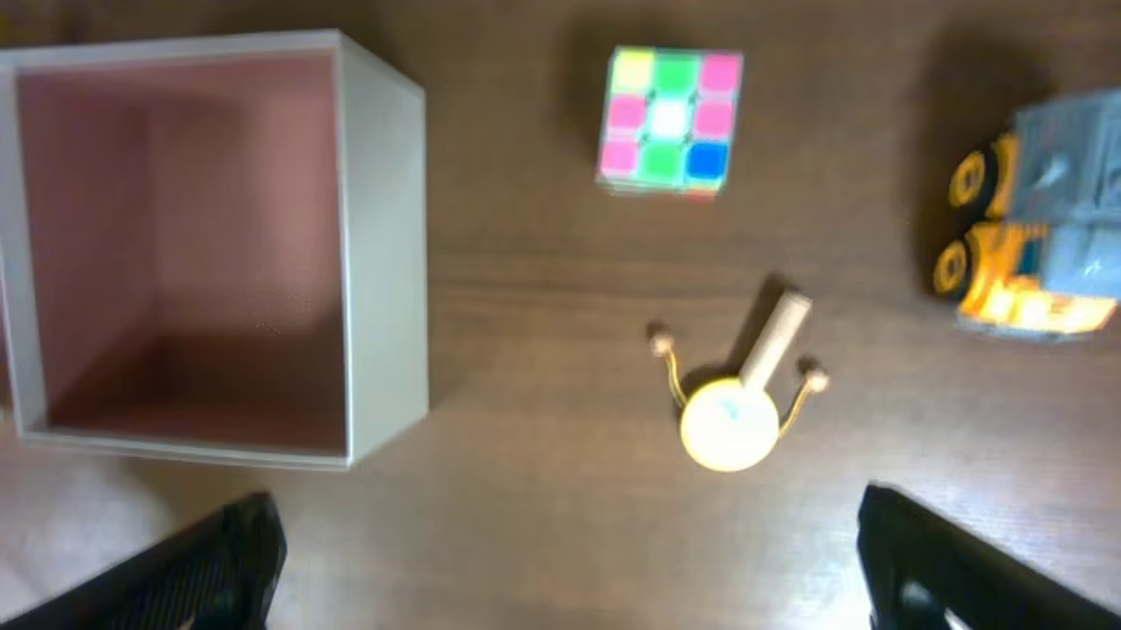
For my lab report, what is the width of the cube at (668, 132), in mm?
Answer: 57
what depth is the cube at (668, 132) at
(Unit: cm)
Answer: 25.5
